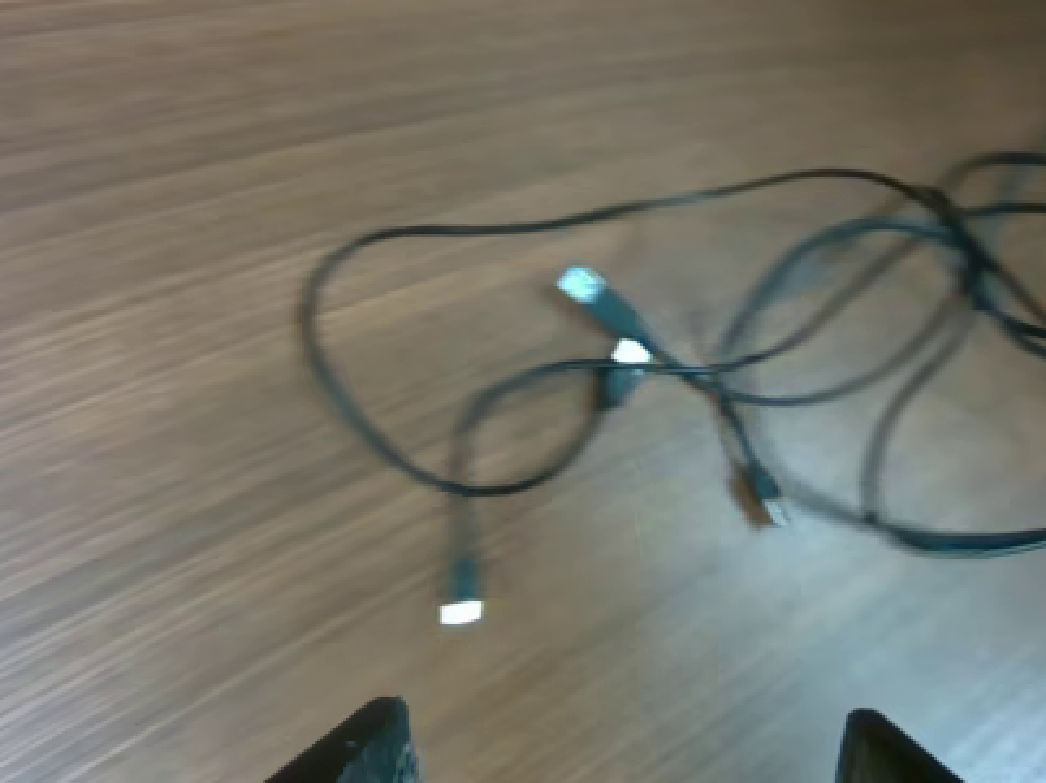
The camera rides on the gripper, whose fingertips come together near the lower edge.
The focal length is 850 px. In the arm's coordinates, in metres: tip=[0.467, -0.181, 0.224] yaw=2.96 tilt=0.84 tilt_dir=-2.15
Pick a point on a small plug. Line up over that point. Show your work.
Small plug: pixel (464, 610)
Spot straight below the gripper: (370, 715)
Offset right in the image ~ 0.032 m
Offset up in the image ~ 0.040 m
Image right, in the arm's axes = (cos(yaw), sin(yaw)) = (cos(2.96), sin(2.96)) = (-0.984, 0.181)
Image up, in the arm's axes = (-sin(yaw), cos(yaw)) = (-0.181, -0.984)
Move = offset right * image right + offset up * image up = 0.032 * (-0.984, 0.181) + 0.040 * (-0.181, -0.984) = (-0.039, -0.034) m
New position = tip + move = (0.467, -0.181) + (-0.039, -0.034) = (0.428, -0.215) m
Distance to move = sqrt((-0.039)**2 + (-0.034)**2) = 0.052 m
Already lined up (within 0.02 m)? 0.052 >= 0.02, so no
